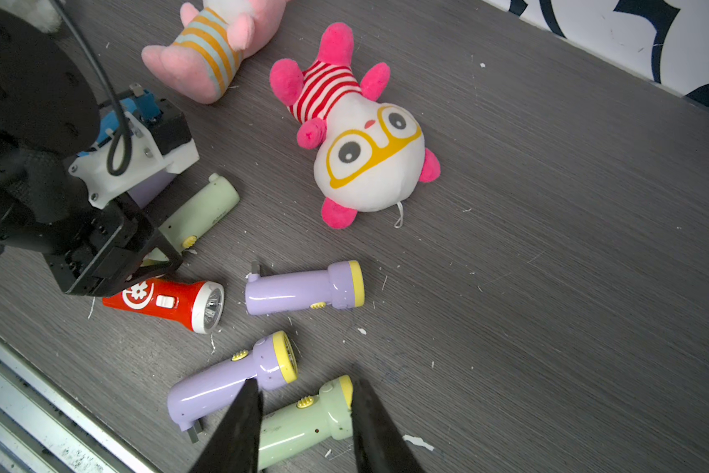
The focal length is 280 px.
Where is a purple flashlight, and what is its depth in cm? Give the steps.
Pixel: (315, 289)
Endpoints: (245, 288), (363, 286)
Apparent span = sqrt((363 - 245)**2 + (288 - 286)**2) = 118 px
Actual span ~ 11.7 cm
Depth = focal length * actual span / apparent span = 280 * 11.7 / 118 = 27.8 cm
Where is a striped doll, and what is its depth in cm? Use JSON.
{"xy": [373, 161], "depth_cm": 26.4}
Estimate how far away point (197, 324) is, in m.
0.265
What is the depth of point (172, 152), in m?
0.230
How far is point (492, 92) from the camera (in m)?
0.383
